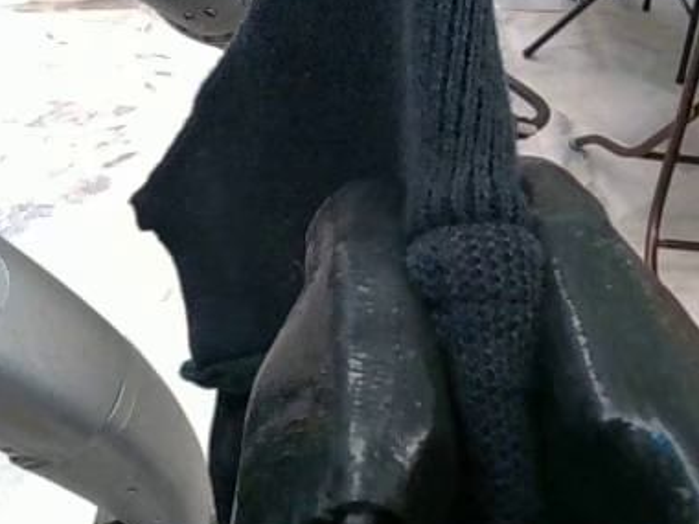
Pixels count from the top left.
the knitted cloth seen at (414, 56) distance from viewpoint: 73 mm
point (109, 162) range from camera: 1340 mm
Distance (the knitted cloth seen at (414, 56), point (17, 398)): 375 mm
